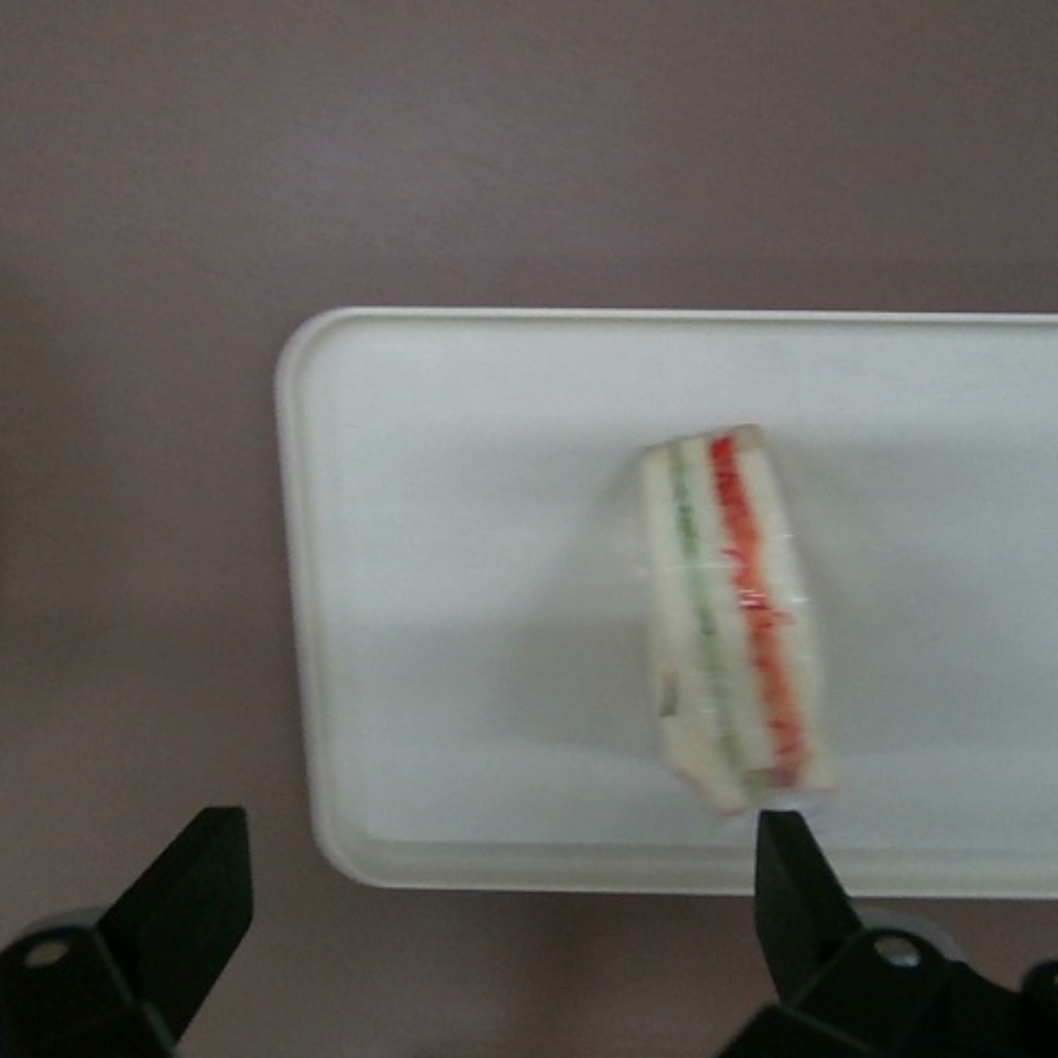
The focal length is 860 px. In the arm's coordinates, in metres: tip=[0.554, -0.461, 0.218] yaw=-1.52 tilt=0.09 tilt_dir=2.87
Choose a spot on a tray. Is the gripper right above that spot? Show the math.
Tray: at (999, 477)
Going straight down, the gripper lands at: (557, 541)
Offset right in the picture: about 0.184 m
Offset up in the picture: about 0.027 m
Picture right, in the arm's axes = (cos(yaw), sin(yaw)) = (cos(-1.52), sin(-1.52)) = (0.051, -0.999)
Picture up, in the arm's axes = (-sin(yaw), cos(yaw)) = (0.999, 0.051)
Move = offset right * picture right + offset up * picture up = 0.184 * (0.051, -0.999) + 0.027 * (0.999, 0.051) = (0.036, -0.182) m
Target = tip + move = (0.554, -0.461) + (0.036, -0.182) = (0.590, -0.643) m
Distance to move = sqrt(0.036^2 + (-0.182)^2) = 0.186 m
Lined up (within 0.02 m)? 0.186 >= 0.02, so no
